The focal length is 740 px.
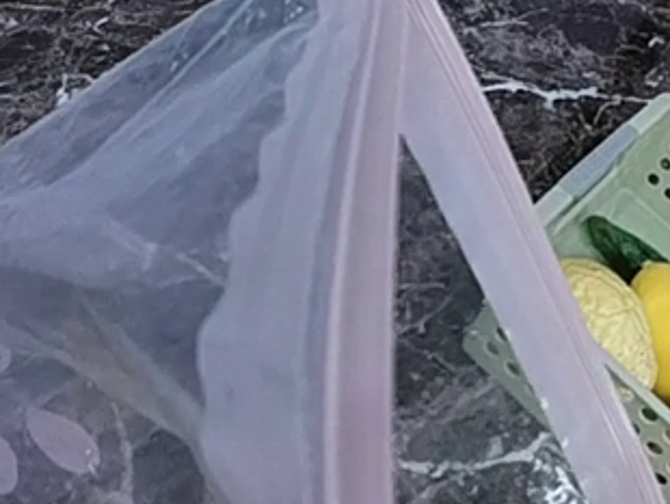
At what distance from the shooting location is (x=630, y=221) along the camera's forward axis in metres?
0.460

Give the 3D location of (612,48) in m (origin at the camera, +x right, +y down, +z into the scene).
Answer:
(0.234, -0.171, 0.580)

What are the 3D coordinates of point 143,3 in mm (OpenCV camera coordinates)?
(-133, -166, 475)

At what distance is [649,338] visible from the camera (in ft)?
1.111

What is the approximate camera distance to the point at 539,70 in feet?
1.754

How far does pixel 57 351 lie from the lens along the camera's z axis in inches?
11.18

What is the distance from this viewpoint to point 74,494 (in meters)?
0.266

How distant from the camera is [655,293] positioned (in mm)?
359

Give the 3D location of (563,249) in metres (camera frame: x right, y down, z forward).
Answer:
(0.136, 0.000, 0.431)

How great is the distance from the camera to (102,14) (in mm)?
461

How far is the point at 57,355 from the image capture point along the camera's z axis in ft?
0.931

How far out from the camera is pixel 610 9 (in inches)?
24.27
